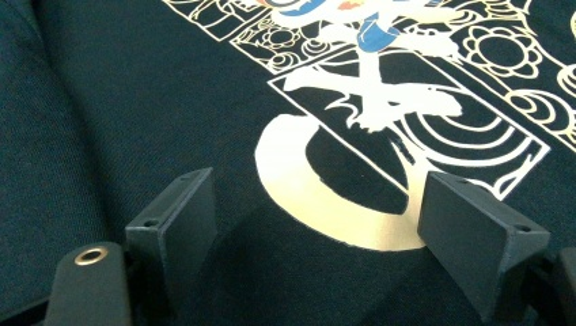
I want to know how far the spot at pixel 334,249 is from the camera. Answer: 10.2 centimeters
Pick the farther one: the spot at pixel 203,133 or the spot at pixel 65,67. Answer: the spot at pixel 65,67
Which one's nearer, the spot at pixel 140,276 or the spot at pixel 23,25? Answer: the spot at pixel 140,276
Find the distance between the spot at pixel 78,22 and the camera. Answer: 20.0 centimeters
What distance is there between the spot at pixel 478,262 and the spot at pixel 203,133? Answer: 11.4 centimeters
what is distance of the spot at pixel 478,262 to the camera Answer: 6.7 centimeters
